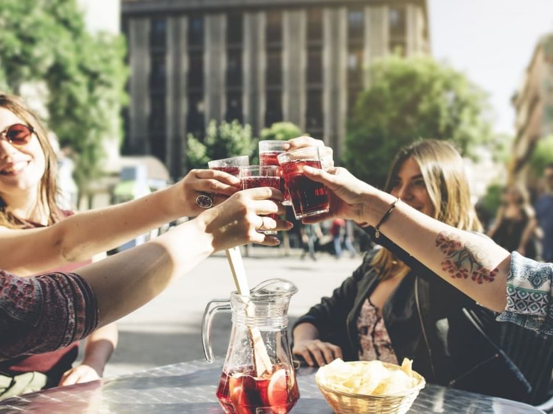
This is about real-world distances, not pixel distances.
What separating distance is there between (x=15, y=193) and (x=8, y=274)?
1.24 meters

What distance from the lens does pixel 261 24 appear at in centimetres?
3734

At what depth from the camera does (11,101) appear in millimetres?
2211

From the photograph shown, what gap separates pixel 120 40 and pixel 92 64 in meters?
2.23

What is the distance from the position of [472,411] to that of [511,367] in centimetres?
45

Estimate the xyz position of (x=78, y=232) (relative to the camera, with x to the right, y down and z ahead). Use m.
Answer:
(-0.71, 0.09, 1.92)

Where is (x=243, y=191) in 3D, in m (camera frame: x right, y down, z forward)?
(-0.08, -0.04, 1.32)

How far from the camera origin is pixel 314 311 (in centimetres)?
232

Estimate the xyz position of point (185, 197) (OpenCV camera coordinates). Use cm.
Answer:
(-29, -3, 170)

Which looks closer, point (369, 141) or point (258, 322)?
point (258, 322)

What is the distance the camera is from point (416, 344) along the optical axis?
82.8 inches

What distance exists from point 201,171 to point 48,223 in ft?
3.29

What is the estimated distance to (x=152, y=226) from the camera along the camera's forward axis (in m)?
1.82

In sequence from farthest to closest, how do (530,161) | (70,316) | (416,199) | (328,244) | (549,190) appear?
1. (530,161)
2. (328,244)
3. (549,190)
4. (416,199)
5. (70,316)

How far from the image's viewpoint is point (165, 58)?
127 feet

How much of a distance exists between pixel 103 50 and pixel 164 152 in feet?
65.5

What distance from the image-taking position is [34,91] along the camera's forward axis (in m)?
17.7

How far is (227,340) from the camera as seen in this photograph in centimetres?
558

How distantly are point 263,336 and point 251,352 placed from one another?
0.15 feet

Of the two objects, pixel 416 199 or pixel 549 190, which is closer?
pixel 416 199

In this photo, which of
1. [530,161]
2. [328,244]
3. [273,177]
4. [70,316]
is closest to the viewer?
[70,316]

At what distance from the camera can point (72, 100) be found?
58.7 feet
